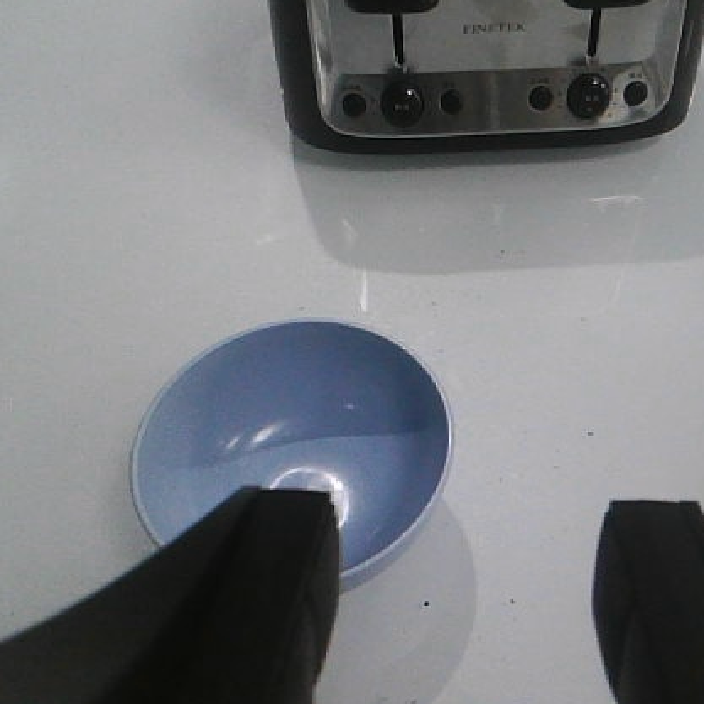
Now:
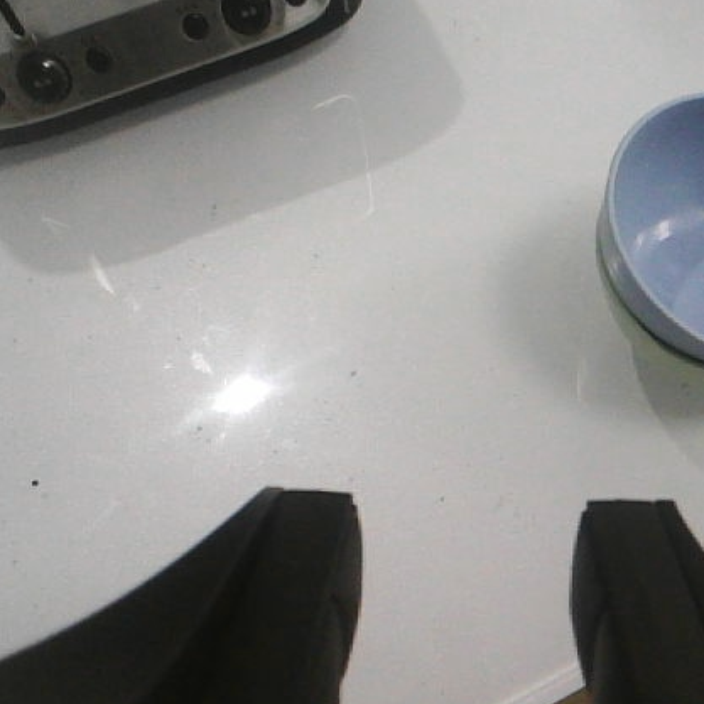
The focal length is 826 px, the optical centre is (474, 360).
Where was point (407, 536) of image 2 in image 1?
hidden
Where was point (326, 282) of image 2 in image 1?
[586, 346]
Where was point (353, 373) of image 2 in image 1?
[591, 434]
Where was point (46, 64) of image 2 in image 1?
[409, 93]
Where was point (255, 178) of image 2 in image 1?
[545, 238]
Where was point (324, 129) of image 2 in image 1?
[618, 215]
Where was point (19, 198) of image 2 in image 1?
[339, 197]
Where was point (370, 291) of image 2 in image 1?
[625, 366]
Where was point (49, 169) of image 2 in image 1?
[371, 181]
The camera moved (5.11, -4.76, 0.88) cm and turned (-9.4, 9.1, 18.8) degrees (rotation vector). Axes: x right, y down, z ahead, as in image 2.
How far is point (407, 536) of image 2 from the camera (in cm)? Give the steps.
Same point in image 1: hidden, so can't triangulate
Depth by eye ≈ 37.2 cm
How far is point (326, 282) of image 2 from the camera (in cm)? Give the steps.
Same point in image 1: (586, 346)
Lens distortion: small
With the camera's turn undone = (586, 346) rotated by (9.4, -9.1, -18.8) degrees = (424, 197)
Shift in x = 424 - 326 = 98 px
Pixels from centre = 424 - 474 = -50 px
Depth = (focal length * move right - pixels from centre * move ahead) / shift = (826 * 5.11 - (-50) * 0.88) / 98 = (4220.86 - (-44)) / 98 = 4264.86 / 98 = 43.5 cm
